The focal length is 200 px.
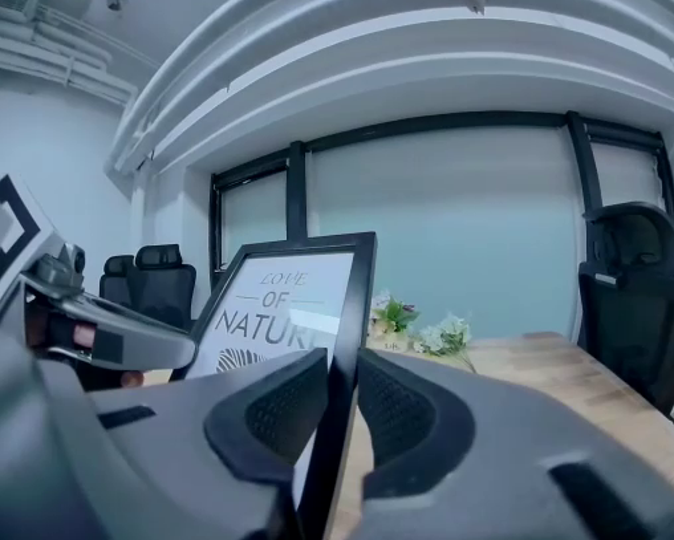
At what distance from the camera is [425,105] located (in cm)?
74.5

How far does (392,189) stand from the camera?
3.347 feet

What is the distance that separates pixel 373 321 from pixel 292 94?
1.18 metres

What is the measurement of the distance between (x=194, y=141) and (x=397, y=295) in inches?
73.70

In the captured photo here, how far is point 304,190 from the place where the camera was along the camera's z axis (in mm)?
1191

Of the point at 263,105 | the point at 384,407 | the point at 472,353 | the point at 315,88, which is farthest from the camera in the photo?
the point at 263,105

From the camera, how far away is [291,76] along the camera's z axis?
29.68 inches

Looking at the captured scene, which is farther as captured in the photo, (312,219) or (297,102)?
(312,219)

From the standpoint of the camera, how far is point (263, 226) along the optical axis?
1.41 m

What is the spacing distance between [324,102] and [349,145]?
1.152ft

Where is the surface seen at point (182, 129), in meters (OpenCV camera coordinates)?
(-1.174, -1.020, 1.069)

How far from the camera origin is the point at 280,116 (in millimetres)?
868

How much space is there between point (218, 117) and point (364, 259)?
1.55 meters

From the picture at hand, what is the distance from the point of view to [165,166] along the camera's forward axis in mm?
1487

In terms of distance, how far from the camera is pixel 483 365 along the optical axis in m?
0.45

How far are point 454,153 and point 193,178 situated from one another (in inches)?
74.54

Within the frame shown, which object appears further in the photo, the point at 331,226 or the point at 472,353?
the point at 331,226

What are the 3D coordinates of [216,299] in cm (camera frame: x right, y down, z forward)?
(-10.7, 2.7, 16.5)

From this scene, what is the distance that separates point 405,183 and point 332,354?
1.08m

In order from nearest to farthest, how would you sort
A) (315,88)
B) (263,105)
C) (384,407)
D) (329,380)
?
(384,407), (329,380), (315,88), (263,105)

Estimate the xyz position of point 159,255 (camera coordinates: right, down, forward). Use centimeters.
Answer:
(-125.9, -7.8, 115.9)

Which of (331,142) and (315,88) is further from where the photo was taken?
(331,142)

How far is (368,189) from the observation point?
1076 millimetres
